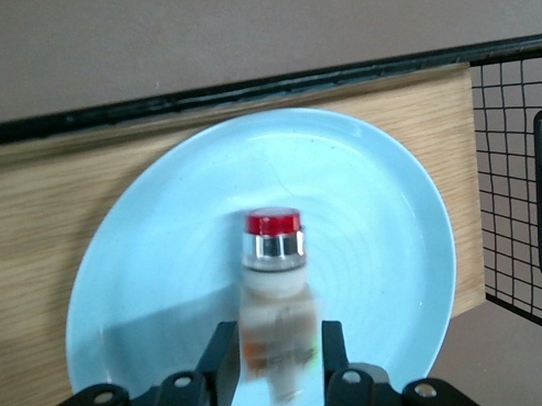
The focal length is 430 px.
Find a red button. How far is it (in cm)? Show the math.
Location: (274, 224)
Endpoints: (246, 221), (300, 221)
Apparent size = 300 - 246 = 54 px
Physical size: about 2.2 cm
Distance from the camera = focal length * physical size / apparent size = 430 * 2.2 / 54 = 17.5 cm
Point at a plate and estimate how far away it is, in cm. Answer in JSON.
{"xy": [371, 236], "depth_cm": 22.4}
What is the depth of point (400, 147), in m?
0.209
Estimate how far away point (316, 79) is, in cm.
19.7
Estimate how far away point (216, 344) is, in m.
0.142
